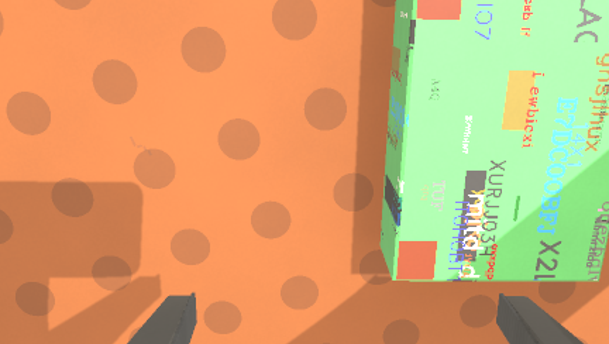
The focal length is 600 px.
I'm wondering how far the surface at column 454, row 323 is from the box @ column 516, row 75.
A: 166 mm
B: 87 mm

B: 87 mm

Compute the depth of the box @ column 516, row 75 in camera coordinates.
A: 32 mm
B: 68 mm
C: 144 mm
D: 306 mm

C: 144 mm

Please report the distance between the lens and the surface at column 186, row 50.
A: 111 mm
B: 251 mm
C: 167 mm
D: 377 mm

C: 167 mm

